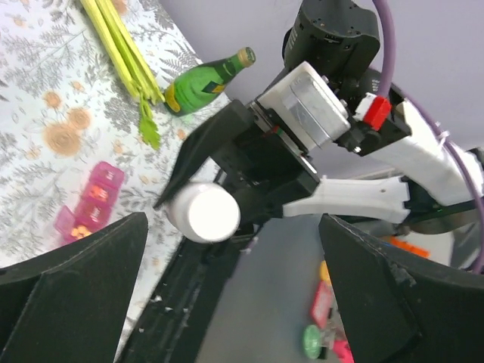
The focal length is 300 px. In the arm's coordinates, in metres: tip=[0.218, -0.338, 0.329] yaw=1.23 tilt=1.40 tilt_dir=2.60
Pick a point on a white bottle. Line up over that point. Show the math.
White bottle: pixel (202, 211)
Going straight down, the gripper lands at: (29, 272)
Offset right in the picture ≈ 0.033 m
Offset up in the picture ≈ 0.027 m
Picture right, in the arm's axes = (cos(yaw), sin(yaw)) = (cos(1.23), sin(1.23)) = (0.334, 0.942)
Picture up, in the arm's axes = (-sin(yaw), cos(yaw)) = (-0.942, 0.334)
Move = offset right × picture right + offset up × picture up = 0.033 × (0.334, 0.942) + 0.027 × (-0.942, 0.334) = (-0.014, 0.040) m
New position = tip + move = (0.218, -0.338) + (-0.014, 0.040) = (0.204, -0.298) m
Distance to move = √((-0.014)² + 0.040²) = 0.042 m
Lined up already (within 0.02 m)? 0.042 ≥ 0.02, so no
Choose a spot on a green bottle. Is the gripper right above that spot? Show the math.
Green bottle: pixel (202, 83)
Going straight down, the gripper lands at: (29, 272)
Offset right in the picture ≈ 0.138 m
Offset up in the picture ≈ 0.306 m
Picture right, in the arm's axes = (cos(yaw), sin(yaw)) = (cos(1.23), sin(1.23)) = (0.334, 0.942)
Picture up, in the arm's axes = (-sin(yaw), cos(yaw)) = (-0.942, 0.334)
Move = offset right × picture right + offset up × picture up = 0.138 × (0.334, 0.942) + 0.306 × (-0.942, 0.334) = (-0.242, 0.232) m
New position = tip + move = (0.218, -0.338) + (-0.242, 0.232) = (-0.024, -0.106) m
Distance to move = √((-0.242)² + 0.232²) = 0.335 m
Lined up (within 0.02 m)? 0.335 ≥ 0.02, so no
